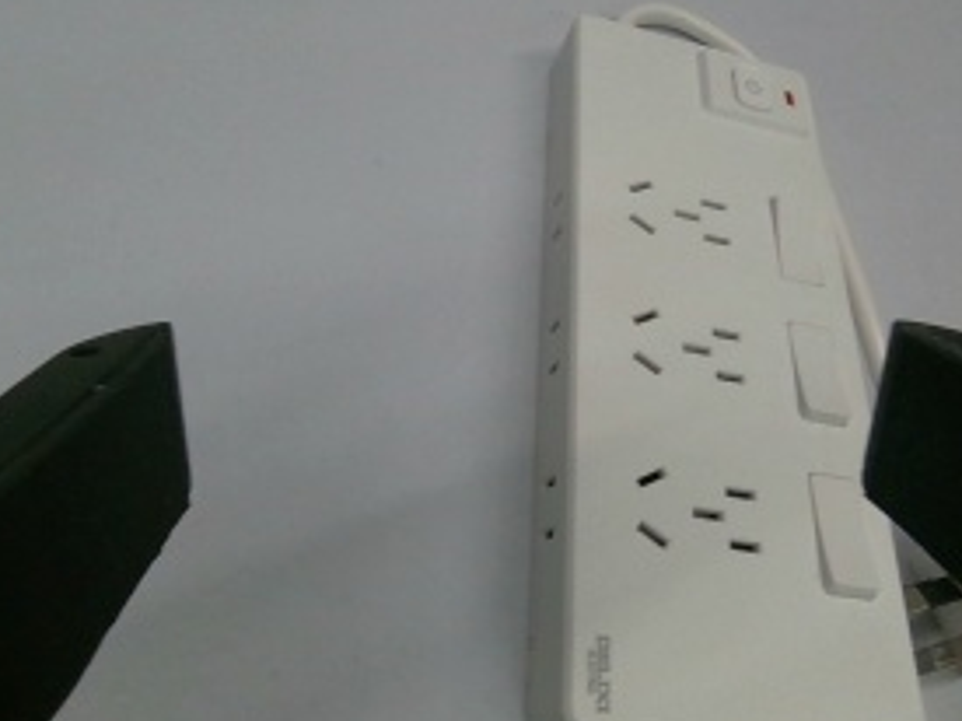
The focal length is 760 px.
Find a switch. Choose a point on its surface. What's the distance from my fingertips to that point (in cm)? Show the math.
Where the fingertips would meet: pixel (543, 360), depth: about 11.2 cm
Switch: pixel (848, 572), depth: about 17.8 cm
Ahead = object depth - fingertip depth = 17.8 - 11.2 = 6.6 cm
Right of the fingertips: about 7.8 cm
Down from the fingertips: about 5.1 cm
Straight-line distance = sqrt(ahead^2 + right^2 + down^2) = sqrt(6.6^2 + 7.8^2 + 5.1^2) = 11.4 cm
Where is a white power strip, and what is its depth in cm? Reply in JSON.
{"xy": [718, 635], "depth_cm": 16.7}
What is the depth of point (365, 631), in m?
0.173
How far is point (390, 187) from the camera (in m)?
0.230
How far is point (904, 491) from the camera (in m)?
0.090
